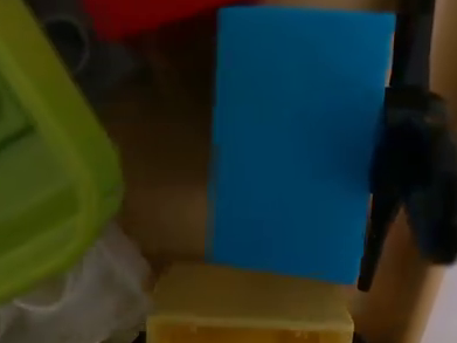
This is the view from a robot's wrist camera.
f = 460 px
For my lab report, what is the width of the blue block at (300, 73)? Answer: 1.8 cm.
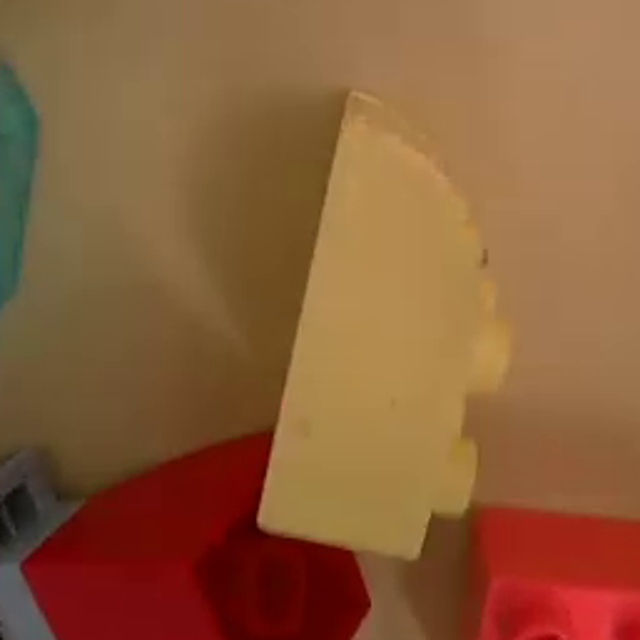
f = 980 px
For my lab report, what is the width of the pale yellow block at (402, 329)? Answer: 2.5 cm.
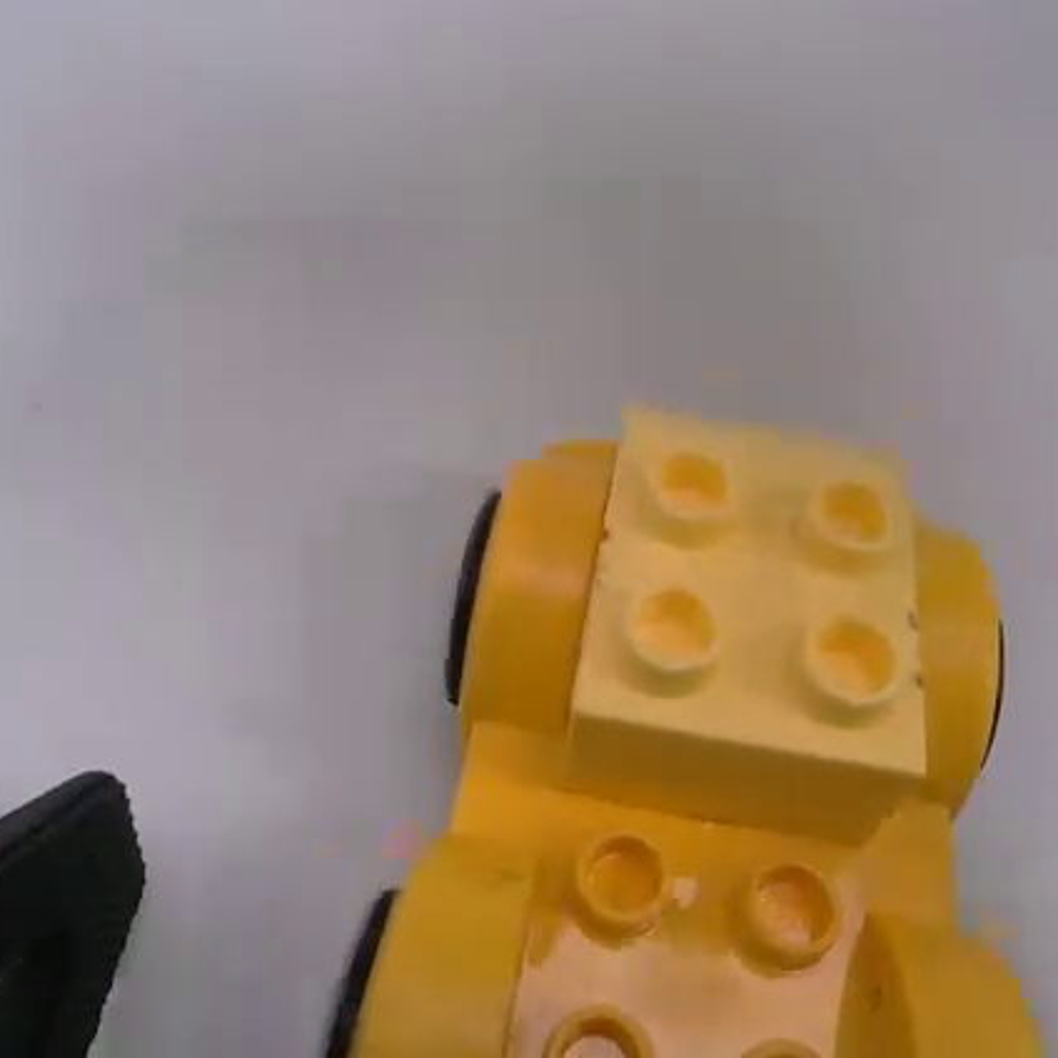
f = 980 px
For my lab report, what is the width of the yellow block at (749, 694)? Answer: 3.0 cm.
